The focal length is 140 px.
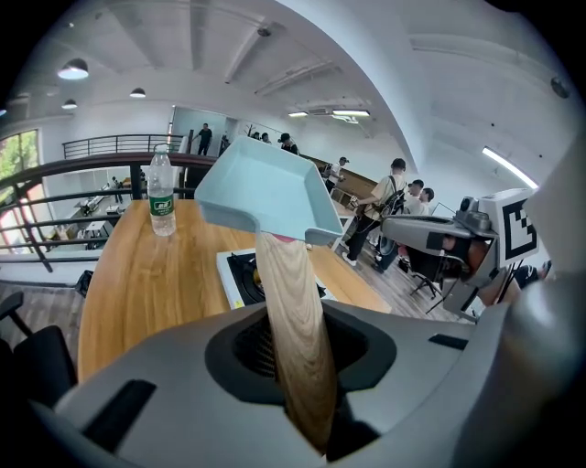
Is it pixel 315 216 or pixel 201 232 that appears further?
pixel 201 232

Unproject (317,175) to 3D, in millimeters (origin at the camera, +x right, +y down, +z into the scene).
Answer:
(44, -102, 233)

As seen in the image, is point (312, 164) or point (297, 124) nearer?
point (312, 164)

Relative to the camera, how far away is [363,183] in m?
3.934

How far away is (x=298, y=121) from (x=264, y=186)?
735.1cm

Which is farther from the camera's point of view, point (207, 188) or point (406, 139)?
point (406, 139)

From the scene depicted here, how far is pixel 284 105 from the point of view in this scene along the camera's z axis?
14.715ft

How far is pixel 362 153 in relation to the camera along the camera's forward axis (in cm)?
384.3

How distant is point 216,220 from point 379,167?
15.520 ft

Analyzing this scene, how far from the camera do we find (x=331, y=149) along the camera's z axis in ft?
15.106

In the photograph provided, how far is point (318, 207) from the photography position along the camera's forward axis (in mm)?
204

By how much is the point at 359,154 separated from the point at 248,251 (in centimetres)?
494.8

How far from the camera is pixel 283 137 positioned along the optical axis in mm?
2740

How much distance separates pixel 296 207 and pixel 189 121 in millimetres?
6533

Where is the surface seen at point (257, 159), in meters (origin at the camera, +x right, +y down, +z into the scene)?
(-0.063, -0.133, 0.228)

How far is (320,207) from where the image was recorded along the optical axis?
0.662ft

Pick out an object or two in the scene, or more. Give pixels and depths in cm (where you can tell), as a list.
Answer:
- pan (260, 187): 19.4 cm
- handle (296, 320)
- stove (241, 273): 33.6 cm

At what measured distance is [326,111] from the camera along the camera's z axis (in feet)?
10.744
